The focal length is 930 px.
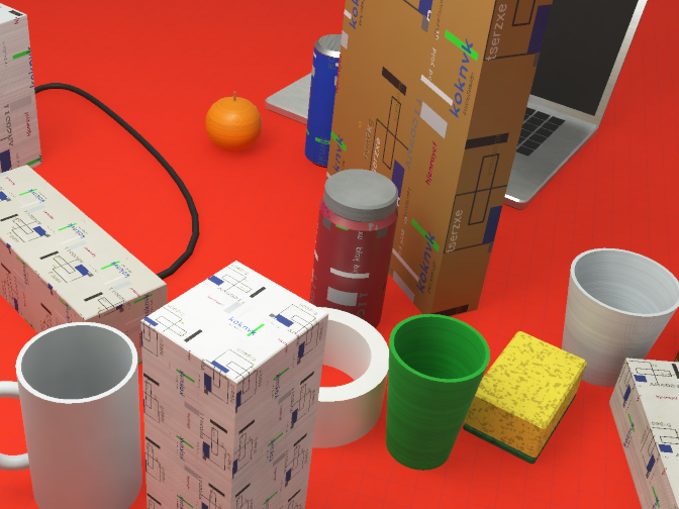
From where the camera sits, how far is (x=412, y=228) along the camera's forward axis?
805 millimetres

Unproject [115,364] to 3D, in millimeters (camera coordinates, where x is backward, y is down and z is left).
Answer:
(-609, 72, 147)

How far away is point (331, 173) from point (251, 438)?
466mm

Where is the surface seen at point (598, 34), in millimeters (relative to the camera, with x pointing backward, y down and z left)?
(-1106, -259, -305)

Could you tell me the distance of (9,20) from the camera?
2.773 ft

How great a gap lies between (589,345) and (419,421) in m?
0.183

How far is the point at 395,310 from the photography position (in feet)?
2.692

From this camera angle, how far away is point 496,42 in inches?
26.12

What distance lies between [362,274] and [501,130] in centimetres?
15.4

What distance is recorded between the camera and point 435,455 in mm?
666

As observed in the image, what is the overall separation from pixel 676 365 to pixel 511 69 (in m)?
0.260

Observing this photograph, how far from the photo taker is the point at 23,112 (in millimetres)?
904

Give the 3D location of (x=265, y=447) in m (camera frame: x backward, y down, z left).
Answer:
(-0.523, 0.109, 0.042)

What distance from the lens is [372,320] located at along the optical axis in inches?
30.59

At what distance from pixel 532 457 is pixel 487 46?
11.80 inches

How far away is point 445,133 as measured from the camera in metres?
0.730

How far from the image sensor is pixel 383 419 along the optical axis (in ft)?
2.338
